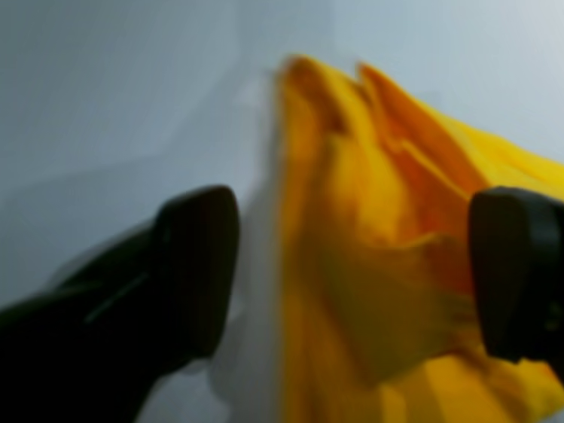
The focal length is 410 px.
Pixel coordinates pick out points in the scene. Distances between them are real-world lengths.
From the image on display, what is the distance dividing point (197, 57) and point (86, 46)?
31mm

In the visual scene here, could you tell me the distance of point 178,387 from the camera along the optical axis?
11.2 cm

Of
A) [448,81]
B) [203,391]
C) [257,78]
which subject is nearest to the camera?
[203,391]

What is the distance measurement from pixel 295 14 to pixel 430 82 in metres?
0.08

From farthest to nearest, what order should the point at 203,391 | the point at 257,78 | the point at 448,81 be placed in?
the point at 448,81 > the point at 257,78 > the point at 203,391

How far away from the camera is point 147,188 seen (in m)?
0.13

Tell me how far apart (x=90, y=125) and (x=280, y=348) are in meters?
0.08

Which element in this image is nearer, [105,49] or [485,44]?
[105,49]

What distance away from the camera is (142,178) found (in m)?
0.13

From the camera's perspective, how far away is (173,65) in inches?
5.58

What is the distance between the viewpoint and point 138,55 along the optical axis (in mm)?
138

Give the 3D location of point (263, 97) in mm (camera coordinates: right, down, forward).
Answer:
(-5, -41, 154)

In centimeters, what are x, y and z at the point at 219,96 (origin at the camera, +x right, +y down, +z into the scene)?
(-2.0, -3.8, 14.6)

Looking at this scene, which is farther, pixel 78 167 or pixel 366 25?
pixel 366 25

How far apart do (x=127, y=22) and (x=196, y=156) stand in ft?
0.15

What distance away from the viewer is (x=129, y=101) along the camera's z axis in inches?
5.19

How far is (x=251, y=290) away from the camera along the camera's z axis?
129mm

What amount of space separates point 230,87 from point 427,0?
0.15 m

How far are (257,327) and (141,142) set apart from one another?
2.50 inches

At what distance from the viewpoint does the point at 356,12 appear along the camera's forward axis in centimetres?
19.3

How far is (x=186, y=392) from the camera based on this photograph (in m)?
0.11

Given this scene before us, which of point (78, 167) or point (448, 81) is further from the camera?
point (448, 81)

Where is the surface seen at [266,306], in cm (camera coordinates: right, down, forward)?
(-0.4, 3.0, 12.9)
